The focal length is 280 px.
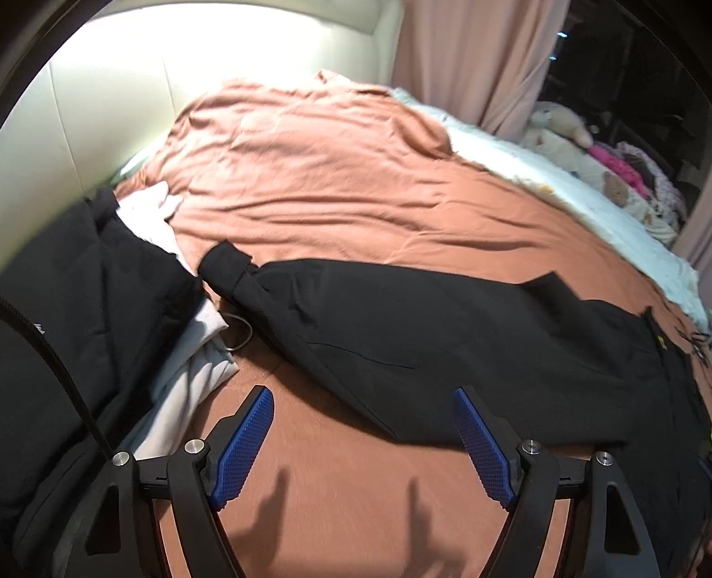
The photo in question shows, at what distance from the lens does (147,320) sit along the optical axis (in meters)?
0.122

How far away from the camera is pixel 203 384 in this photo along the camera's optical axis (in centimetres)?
15.9

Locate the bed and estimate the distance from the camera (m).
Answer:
[340, 187], 0.388 m

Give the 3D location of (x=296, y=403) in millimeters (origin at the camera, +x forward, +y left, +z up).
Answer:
(187, 43, -81)

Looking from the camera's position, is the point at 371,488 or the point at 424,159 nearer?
the point at 371,488

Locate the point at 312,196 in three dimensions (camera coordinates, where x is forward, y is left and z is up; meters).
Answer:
(0.365, 0.058, 0.126)

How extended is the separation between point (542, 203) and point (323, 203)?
0.625 m

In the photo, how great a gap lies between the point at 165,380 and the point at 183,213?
0.893 feet

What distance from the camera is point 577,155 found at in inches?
37.57

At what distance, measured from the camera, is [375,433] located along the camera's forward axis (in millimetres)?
180

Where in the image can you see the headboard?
(83, 96)

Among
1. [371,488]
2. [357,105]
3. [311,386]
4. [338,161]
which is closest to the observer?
[371,488]

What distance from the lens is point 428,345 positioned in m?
0.225

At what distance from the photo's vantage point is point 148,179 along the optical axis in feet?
1.114

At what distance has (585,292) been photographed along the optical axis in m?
0.376

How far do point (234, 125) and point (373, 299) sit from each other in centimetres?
33.8

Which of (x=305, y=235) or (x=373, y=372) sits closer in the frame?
(x=373, y=372)

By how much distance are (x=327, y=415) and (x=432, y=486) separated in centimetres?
9.2

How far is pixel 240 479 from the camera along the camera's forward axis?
6.8 centimetres
